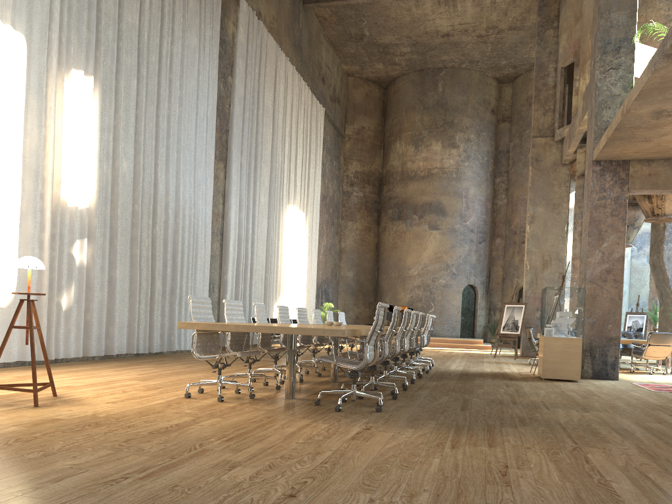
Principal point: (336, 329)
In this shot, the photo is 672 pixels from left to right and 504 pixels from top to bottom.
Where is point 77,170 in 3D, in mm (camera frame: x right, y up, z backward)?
(-3918, 2417, -8727)

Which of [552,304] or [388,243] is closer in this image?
[388,243]

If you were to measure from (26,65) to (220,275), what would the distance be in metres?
6.86

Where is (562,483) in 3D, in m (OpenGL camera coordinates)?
(1.23, -0.84, -3.13)

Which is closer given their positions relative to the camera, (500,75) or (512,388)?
(512,388)

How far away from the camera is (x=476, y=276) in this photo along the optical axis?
2457cm

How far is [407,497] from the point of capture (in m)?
2.78

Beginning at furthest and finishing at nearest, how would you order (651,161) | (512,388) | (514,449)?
(651,161) → (512,388) → (514,449)

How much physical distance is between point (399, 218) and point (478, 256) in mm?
3776

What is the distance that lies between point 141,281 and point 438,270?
15770 millimetres

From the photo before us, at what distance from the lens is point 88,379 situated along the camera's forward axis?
690 cm

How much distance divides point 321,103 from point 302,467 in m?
20.5

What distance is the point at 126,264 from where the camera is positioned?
1005cm

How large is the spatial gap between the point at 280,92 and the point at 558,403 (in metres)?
13.6

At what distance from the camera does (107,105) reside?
9406 millimetres

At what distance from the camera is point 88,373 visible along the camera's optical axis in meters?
7.54

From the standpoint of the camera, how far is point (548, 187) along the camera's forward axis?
16926 mm

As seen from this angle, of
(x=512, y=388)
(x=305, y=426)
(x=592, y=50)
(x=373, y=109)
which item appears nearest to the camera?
(x=305, y=426)

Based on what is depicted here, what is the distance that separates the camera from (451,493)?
2871 mm

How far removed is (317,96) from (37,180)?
14976 mm

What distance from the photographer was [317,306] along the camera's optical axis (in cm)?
2241

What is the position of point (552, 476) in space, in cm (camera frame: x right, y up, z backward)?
(123, -83, -328)

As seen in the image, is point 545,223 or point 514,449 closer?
point 514,449
